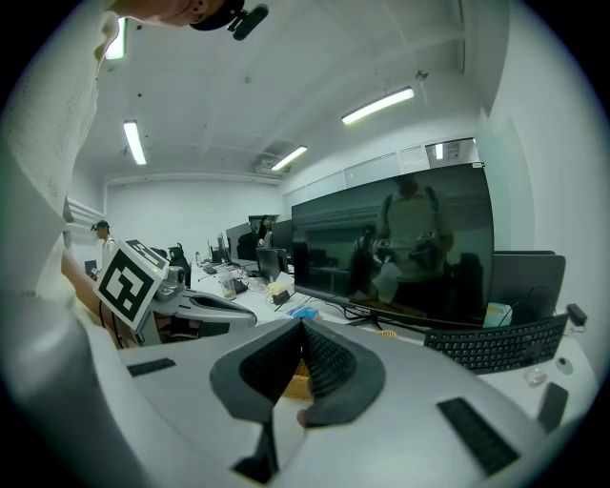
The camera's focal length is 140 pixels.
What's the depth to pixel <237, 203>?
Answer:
379.3 centimetres
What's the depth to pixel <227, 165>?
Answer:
337.0 centimetres
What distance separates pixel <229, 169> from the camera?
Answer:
341.4 centimetres
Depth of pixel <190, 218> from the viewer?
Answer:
304.8 centimetres
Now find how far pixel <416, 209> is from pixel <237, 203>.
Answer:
427.9 centimetres
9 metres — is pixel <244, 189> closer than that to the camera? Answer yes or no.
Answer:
yes
